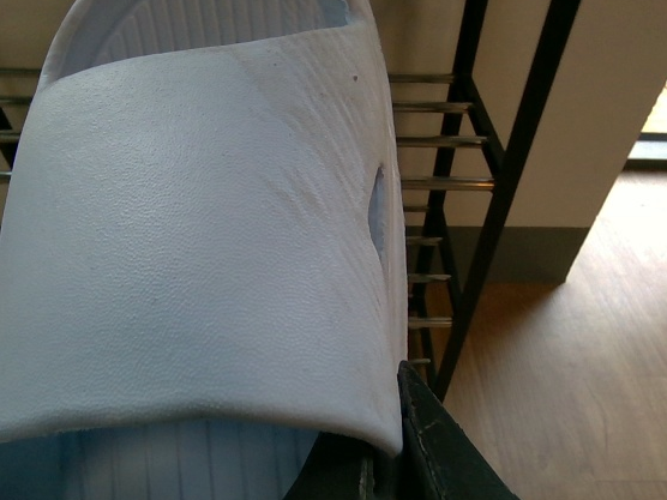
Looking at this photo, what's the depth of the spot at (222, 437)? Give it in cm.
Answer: Around 10.9 cm
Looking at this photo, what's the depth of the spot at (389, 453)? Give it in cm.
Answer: Around 7.1 cm
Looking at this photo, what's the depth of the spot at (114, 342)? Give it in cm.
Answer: Around 6.3 cm
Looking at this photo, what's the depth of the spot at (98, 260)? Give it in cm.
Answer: Around 7.0 cm
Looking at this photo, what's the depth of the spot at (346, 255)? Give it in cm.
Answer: Around 7.8 cm
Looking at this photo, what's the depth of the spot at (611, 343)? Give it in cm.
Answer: Around 67.3 cm
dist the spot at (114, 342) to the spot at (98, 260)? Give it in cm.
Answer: Around 1.4 cm
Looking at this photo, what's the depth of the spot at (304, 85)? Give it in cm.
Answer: Around 8.9 cm
